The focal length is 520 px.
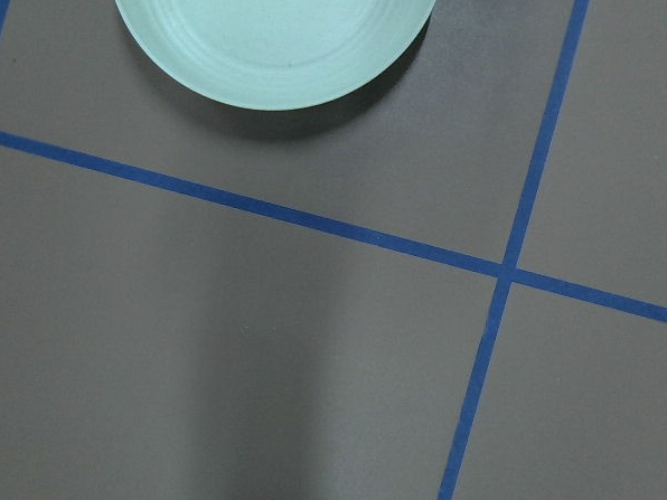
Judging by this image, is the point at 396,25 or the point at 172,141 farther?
the point at 172,141

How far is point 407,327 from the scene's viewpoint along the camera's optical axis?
367mm

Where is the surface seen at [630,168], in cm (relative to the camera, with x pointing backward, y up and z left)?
(-36.0, 5.7, -20.9)

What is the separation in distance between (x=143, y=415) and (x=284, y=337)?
0.386 ft

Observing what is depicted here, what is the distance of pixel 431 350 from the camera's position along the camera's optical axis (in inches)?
14.43

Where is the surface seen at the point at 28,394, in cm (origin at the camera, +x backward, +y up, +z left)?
(-37.8, -10.6, 22.3)

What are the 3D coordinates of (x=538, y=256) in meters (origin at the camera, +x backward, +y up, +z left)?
(-0.363, -0.005, -0.145)

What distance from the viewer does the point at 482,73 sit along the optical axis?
365 mm

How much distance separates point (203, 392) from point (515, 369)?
8.81 inches

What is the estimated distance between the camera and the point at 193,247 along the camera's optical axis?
14.70 inches

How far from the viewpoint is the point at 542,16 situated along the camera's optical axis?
0.363 meters

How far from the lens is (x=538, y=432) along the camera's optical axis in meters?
0.363

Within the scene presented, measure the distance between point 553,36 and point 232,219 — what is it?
0.262 meters

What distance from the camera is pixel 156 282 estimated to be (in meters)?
0.374

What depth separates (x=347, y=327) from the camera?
1.210 ft

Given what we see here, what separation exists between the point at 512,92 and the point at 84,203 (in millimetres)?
317

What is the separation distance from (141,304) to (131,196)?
0.079m

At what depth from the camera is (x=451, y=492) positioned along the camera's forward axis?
366 millimetres

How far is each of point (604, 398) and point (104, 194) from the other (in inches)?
15.21
